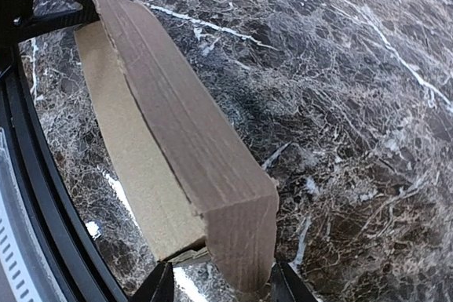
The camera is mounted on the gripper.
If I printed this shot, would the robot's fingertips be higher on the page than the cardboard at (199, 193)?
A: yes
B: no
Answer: B
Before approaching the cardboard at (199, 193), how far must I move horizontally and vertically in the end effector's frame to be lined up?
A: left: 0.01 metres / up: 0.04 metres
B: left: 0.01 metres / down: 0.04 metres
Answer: A
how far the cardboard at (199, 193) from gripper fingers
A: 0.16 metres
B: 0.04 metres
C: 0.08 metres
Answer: B
